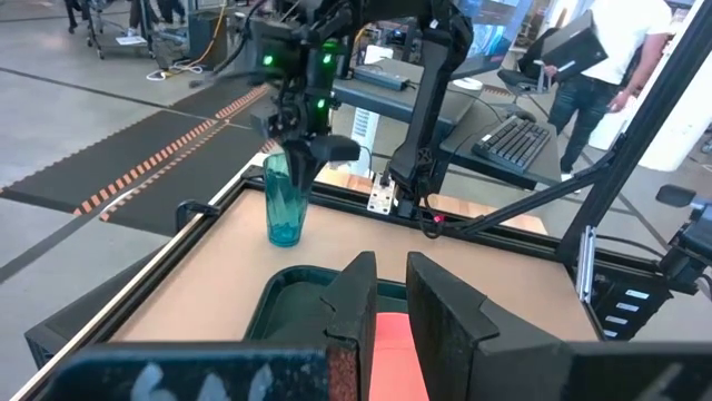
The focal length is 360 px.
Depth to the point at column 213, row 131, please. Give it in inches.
Approximately 138.5 inches.
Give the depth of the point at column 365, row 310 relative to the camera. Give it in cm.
Estimated at 6.9 centimeters.
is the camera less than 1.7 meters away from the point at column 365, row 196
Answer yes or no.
Yes
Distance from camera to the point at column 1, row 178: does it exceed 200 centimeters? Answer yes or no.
Yes
